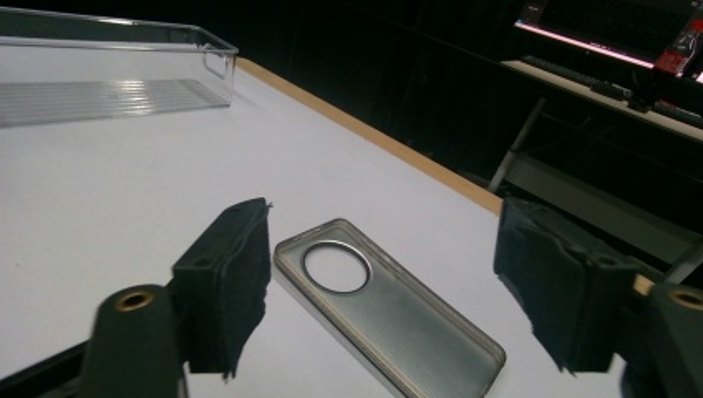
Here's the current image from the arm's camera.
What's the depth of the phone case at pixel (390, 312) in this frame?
25.4 centimetres
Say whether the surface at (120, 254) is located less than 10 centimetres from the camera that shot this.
no
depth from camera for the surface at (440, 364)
23.0 centimetres
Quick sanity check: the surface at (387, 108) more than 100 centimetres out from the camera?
yes
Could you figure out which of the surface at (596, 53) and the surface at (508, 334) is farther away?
the surface at (596, 53)
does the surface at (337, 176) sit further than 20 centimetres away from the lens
yes
